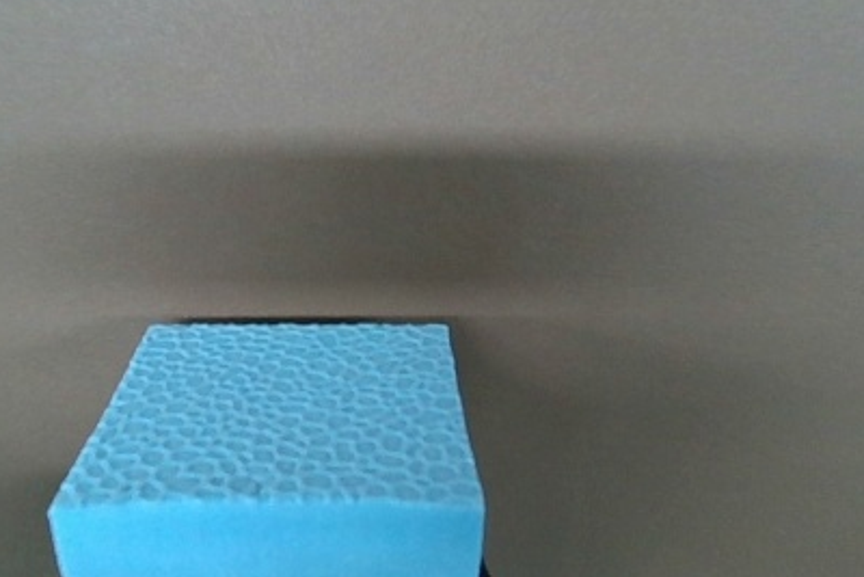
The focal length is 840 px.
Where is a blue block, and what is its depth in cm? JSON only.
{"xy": [266, 515], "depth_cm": 11.2}
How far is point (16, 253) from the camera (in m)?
0.17
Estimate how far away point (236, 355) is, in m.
0.15
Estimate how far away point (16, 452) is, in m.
0.18
